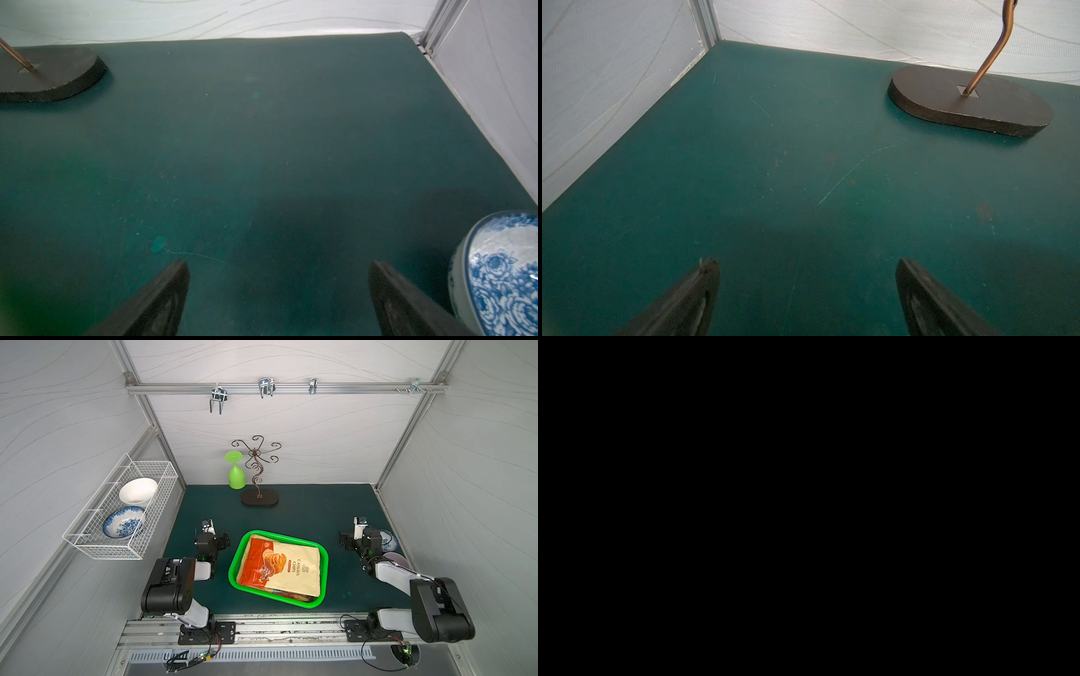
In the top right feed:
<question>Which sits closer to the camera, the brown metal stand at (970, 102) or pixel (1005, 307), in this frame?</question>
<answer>The closer one is pixel (1005, 307).</answer>
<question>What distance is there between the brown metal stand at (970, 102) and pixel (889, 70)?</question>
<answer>Around 13.5 centimetres, point to point.</answer>
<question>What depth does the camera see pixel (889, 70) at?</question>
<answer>I'd say 33.7 centimetres.</answer>
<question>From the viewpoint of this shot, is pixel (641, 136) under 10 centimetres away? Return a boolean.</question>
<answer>false</answer>
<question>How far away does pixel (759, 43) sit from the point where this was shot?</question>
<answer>About 38.8 centimetres from the camera.</answer>
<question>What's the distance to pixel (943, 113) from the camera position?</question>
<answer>Maybe 24.3 centimetres.</answer>
